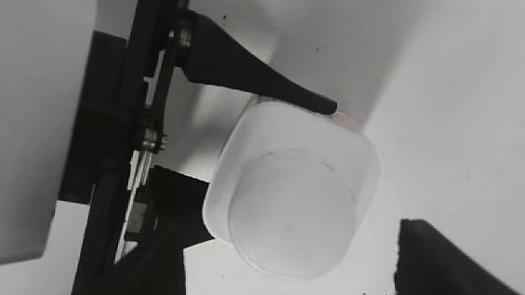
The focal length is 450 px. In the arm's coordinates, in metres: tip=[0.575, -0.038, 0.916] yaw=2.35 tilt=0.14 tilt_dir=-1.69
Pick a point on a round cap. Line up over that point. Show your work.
Round cap: pixel (292, 215)
Where the gripper would land: (295, 229)
Gap right in the picture ≈ -0.001 m
Gap up in the picture ≈ 0.004 m
Picture right, in the arm's axes = (cos(yaw), sin(yaw)) = (cos(2.35), sin(2.35)) = (-0.703, 0.711)
Picture up, in the arm's axes = (-sin(yaw), cos(yaw)) = (-0.711, -0.703)
Move = gap right × picture right + gap up × picture up = -0.001 × (-0.703, 0.711) + 0.004 × (-0.711, -0.703) = (-0.002, -0.004) m
New position = tip + move = (0.575, -0.038) + (-0.002, -0.004) = (0.573, -0.042) m
Length of the move = √((-0.002)² + (-0.004)²) = 0.004 m
Lined up already (within 0.02 m)? 0.004 < 0.02, so yes
